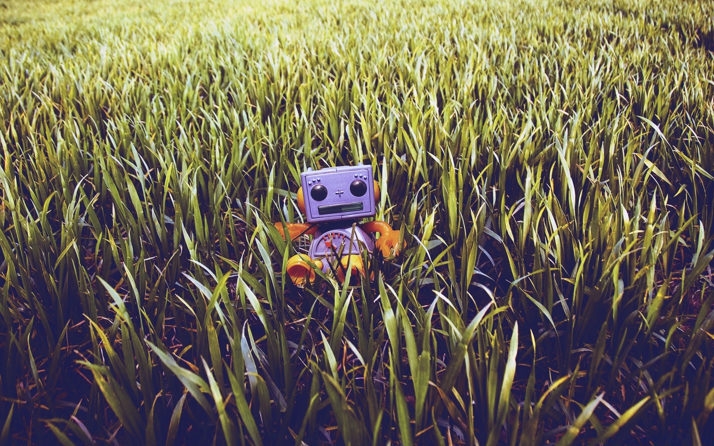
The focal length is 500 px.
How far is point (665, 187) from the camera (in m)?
0.802
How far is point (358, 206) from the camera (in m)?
0.652
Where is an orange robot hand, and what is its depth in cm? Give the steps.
Location: (385, 238)
Edge pixels: (369, 221), (398, 254)
Span in the image = √((398 - 369)² + (254 - 221)²) = 44 px
Physical span ≈ 5.8 cm
Depth = focal length · physical span / span in the image = 500 · 5.8 / 44 = 65.9 cm
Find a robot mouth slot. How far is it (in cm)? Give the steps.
Location: (340, 207)
Edge pixels: (317, 210), (363, 205)
Span in the image = √((363 - 317)² + (210 - 205)²) = 46 px
Physical span ≈ 6.1 cm
Depth = focal length · physical span / span in the image = 500 · 6.1 / 46 = 66.3 cm
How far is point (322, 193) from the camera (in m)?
0.639
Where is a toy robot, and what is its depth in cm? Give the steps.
Location: (338, 223)
Edge pixels: (311, 282), (353, 166)
Span in the image = √((353 - 311)² + (282 - 166)²) = 123 px
Physical span ≈ 15.9 cm
Depth = focal length · physical span / span in the image = 500 · 15.9 / 123 = 64.6 cm
